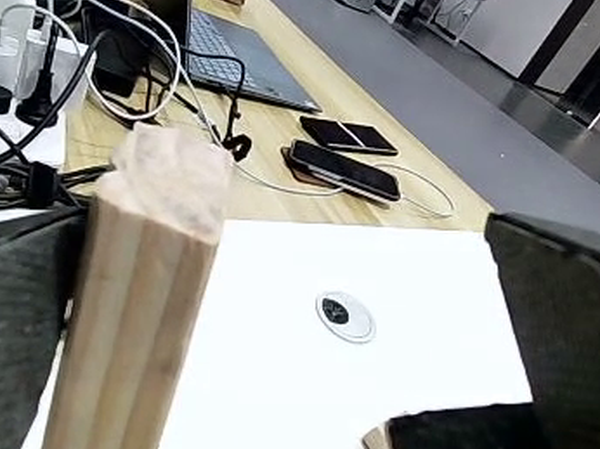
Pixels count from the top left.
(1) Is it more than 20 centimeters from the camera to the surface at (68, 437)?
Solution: No.
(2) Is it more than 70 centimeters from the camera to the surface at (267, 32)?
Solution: Yes.
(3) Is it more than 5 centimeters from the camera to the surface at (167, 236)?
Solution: Yes.
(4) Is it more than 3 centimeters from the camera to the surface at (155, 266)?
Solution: Yes.
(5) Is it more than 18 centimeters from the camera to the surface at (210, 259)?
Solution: No.
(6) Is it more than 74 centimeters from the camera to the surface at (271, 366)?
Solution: No.
